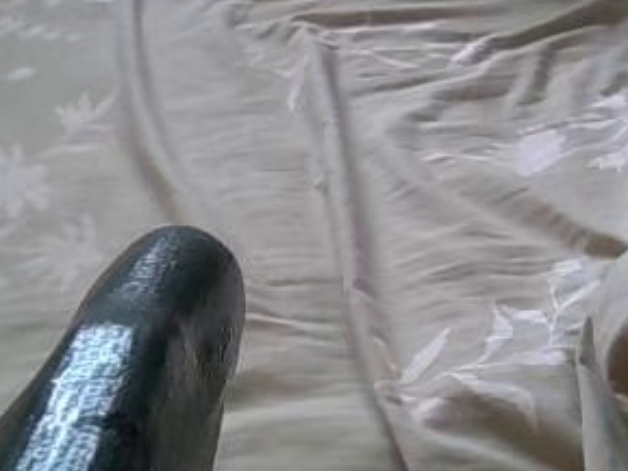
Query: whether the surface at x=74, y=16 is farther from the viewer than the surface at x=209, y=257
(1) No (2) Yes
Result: 2
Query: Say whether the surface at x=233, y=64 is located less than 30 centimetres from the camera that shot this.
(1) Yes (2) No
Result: 2
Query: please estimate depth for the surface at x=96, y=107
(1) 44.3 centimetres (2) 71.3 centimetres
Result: 2
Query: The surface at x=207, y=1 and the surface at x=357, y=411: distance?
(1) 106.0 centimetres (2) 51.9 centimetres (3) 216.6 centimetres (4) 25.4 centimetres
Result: 2
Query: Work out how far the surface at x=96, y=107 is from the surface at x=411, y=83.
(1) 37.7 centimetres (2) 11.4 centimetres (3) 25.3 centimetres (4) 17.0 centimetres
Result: 3
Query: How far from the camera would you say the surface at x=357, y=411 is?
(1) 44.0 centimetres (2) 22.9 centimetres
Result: 1
